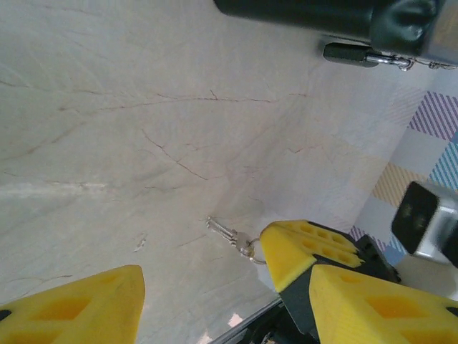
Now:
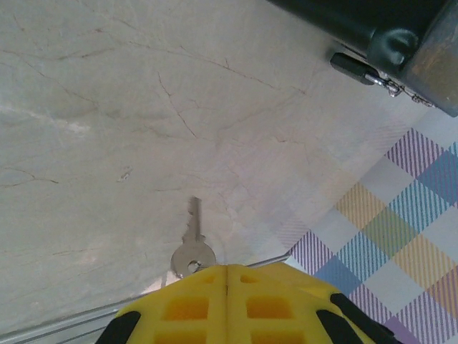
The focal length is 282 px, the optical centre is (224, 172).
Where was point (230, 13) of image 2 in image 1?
[200, 42]
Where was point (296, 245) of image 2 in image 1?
hidden
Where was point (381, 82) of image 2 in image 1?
[386, 60]
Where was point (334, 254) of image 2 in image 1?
[387, 244]
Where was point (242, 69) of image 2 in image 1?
[232, 94]
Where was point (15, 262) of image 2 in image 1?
out of view
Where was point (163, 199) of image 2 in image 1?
[190, 251]
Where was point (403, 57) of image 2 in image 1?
[420, 30]
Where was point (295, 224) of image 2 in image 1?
[337, 226]
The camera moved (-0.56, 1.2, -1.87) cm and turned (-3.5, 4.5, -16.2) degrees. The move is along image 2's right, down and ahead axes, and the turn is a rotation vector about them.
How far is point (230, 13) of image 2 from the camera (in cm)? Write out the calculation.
Match in image 1: (200, 42)
Lens distortion: small
Corrected for the turn = (200, 42) rotated by (3.5, -4.5, 16.2) degrees = (218, 15)
Shift in x = 218 - 230 = -12 px
Pixels from centre = 218 - 224 = -6 px
Depth = (focal length * move right - pixels from centre * move ahead) / shift = (282 * (-0.56) - (-6) * (-1.87)) / (-12) = (-157.92 - 11.22) / (-12) = -169.14 / (-12) = 14.1 cm
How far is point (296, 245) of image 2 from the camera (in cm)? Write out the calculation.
Match in image 1: hidden, so can't triangulate
Depth ~ 77.5 cm
